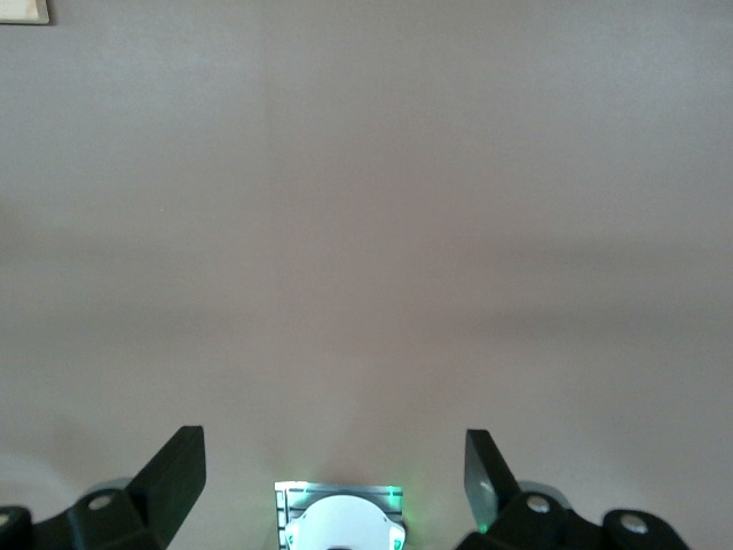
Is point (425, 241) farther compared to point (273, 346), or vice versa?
point (273, 346)

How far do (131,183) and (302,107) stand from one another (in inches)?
9.30

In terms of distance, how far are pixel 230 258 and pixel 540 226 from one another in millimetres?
394

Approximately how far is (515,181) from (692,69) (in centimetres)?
22.0

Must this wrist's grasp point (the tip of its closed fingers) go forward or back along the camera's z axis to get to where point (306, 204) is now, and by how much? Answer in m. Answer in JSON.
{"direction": "forward", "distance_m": 0.385}

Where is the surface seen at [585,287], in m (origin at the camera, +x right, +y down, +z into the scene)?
(0.280, 0.013, 0.571)

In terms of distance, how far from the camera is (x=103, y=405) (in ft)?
2.140

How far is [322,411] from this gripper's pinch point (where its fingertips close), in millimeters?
502

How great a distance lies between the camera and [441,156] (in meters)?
0.526

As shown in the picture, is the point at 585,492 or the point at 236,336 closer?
the point at 236,336

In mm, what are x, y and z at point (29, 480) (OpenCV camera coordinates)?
(-542, 325, 700)

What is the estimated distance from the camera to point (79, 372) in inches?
25.02

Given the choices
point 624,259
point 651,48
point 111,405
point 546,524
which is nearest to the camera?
point 546,524

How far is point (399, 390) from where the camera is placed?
628 mm

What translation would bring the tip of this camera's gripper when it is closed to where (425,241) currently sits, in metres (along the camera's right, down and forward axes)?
(0.081, -0.104, 0.395)

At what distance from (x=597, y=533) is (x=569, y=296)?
0.521 metres

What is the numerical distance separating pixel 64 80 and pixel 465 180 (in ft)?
1.592

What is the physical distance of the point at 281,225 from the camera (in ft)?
1.831

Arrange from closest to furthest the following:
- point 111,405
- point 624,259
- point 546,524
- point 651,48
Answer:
1. point 546,524
2. point 651,48
3. point 624,259
4. point 111,405

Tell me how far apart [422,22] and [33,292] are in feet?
1.994

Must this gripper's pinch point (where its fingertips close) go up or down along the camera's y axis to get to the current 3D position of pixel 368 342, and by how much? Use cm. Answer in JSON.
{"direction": "down", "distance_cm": 2.9}

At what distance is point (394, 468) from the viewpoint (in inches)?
26.44

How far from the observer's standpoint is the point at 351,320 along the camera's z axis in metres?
0.596

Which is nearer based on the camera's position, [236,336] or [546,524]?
[546,524]

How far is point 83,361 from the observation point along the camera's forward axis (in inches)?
24.80

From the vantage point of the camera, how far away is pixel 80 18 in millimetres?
492

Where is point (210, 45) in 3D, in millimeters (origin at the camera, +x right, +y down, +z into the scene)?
(-179, -261, 495)
